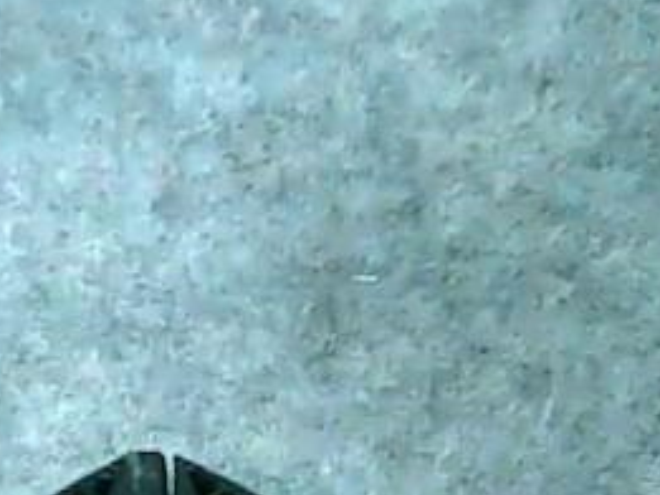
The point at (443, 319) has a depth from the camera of 14.9 cm.
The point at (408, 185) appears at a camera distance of 14.4 cm.
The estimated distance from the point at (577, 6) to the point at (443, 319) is 4.1 cm.
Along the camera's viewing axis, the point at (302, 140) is 14.1 cm out.
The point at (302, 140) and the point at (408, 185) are 1.4 cm apart.
